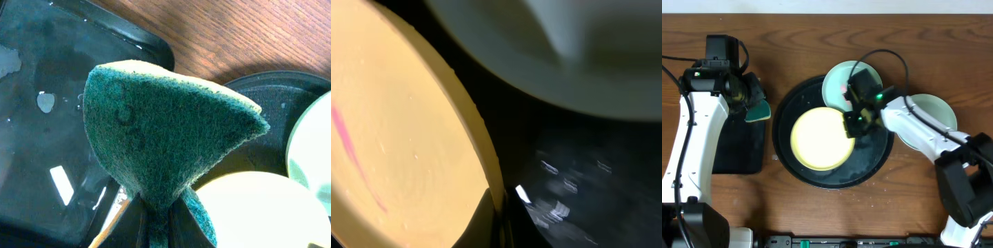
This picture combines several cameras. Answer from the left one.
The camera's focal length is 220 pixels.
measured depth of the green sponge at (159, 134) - 80 millimetres
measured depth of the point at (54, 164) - 246 millimetres
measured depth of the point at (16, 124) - 233 millimetres
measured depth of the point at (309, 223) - 261 millimetres
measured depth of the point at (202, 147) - 82 millimetres
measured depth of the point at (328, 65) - 300 millimetres
